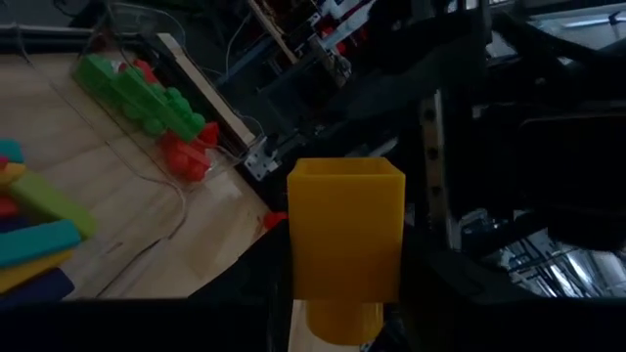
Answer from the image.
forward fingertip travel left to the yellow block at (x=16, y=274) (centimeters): 10
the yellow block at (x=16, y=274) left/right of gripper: left
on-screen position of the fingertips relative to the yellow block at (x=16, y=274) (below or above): above
